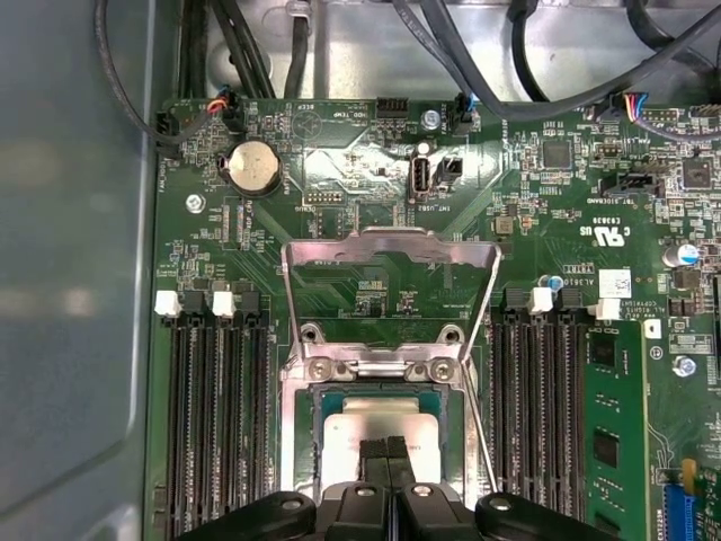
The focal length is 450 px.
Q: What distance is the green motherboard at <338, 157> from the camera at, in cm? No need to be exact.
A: 18 cm.
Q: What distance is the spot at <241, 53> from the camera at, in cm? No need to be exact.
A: 19 cm.
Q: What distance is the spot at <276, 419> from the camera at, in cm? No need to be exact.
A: 17 cm.
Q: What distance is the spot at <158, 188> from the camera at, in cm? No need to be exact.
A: 18 cm.
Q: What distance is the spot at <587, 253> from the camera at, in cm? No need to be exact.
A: 18 cm.
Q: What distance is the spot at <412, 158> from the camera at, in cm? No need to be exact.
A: 18 cm.
